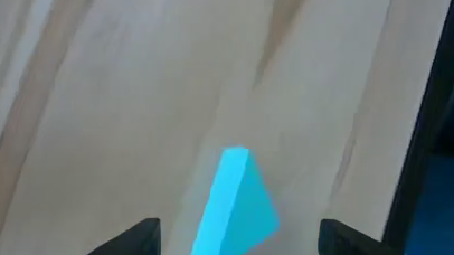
| remaining TCP advance to the block at (x=233, y=211) (cm) | 6.2 |
